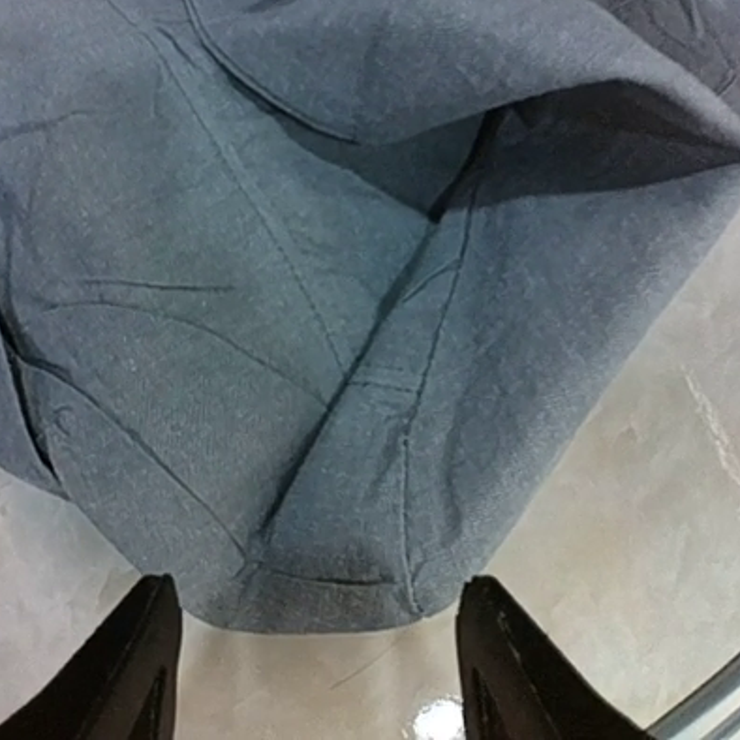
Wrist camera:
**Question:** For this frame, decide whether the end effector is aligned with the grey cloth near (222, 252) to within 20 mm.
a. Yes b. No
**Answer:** b

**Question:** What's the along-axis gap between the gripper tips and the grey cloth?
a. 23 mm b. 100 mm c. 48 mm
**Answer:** b

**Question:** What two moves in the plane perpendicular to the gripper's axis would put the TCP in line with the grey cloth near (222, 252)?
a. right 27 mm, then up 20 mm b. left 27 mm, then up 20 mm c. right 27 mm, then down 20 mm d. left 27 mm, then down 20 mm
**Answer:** b

